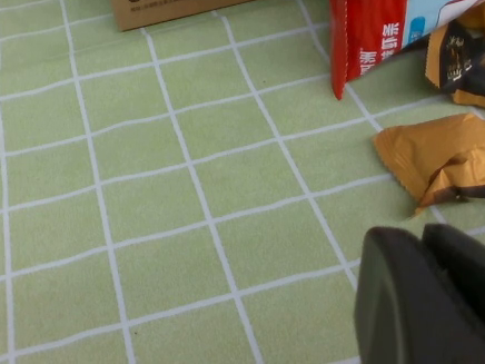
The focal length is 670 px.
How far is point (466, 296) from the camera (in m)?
0.09
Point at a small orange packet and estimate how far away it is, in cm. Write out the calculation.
Location: (446, 155)
Edges: (436, 119), (447, 200)
Span in pixels = √((447 - 436)² + (200 - 119)²) = 82 px
Real span ≈ 3.7 cm
Distance = focal length · real span / span in pixels = 670 · 3.7 / 82 = 30.2 cm
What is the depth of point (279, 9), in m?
0.43
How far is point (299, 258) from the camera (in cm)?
29.3
